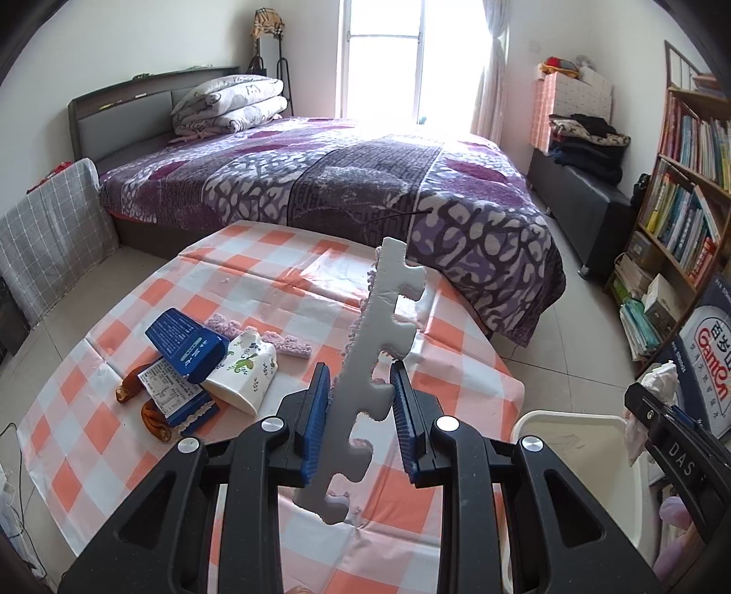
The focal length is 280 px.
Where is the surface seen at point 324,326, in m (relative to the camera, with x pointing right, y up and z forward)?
(-0.045, -0.029, 0.352)

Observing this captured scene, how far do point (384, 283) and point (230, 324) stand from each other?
10.97 inches

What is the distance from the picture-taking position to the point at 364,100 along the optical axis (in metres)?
2.119

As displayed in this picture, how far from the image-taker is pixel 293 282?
0.399 meters

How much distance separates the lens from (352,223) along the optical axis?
530 millimetres

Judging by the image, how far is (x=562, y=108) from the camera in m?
1.121

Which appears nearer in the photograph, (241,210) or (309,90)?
(241,210)

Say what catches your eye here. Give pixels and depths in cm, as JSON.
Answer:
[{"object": "grey foam strip", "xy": [389, 311], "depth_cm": 11.8}, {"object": "blue box", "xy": [188, 343], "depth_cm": 24.9}, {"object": "checked tablecloth", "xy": [274, 283], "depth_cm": 39.6}, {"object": "receipt", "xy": [169, 393], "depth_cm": 23.8}, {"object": "bin", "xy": [571, 430], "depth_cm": 26.3}, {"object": "tipped floral paper cup", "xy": [247, 370], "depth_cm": 25.8}]

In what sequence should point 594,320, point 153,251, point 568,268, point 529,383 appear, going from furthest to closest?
point 568,268
point 153,251
point 594,320
point 529,383

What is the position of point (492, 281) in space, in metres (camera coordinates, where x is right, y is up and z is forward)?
(0.236, 0.039, 0.464)

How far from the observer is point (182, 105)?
3.772 ft

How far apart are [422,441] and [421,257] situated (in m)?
0.462

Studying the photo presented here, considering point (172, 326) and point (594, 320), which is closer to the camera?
point (172, 326)

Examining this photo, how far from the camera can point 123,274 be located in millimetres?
863

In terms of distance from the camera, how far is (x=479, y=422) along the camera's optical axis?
261mm

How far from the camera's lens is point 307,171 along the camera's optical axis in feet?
1.878

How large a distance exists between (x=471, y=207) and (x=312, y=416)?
19.37 inches

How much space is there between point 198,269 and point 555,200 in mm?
1765
